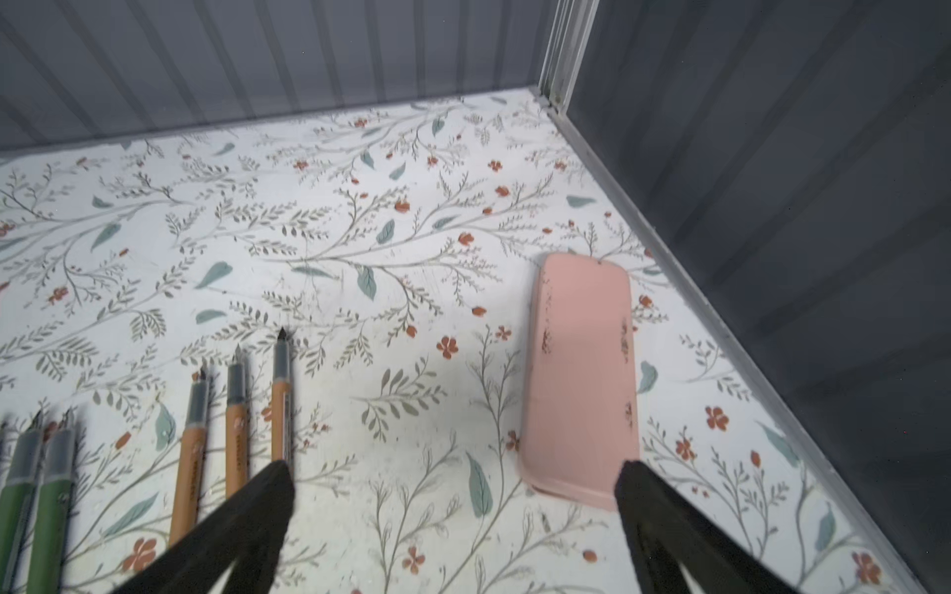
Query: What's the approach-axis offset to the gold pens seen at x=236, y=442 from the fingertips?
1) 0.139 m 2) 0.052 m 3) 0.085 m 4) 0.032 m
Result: 3
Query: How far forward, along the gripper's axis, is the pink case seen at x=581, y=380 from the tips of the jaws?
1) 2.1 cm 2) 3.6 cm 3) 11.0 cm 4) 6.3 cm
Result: 3
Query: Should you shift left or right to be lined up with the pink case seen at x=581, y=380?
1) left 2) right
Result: 2
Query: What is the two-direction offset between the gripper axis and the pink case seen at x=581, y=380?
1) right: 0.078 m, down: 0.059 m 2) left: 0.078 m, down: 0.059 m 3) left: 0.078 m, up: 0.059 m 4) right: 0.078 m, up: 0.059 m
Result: 1
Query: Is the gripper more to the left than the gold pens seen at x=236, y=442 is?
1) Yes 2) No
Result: 2
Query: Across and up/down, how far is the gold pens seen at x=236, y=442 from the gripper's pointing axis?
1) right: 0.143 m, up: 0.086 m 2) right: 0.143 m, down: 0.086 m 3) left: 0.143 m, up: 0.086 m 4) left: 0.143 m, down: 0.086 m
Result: 4
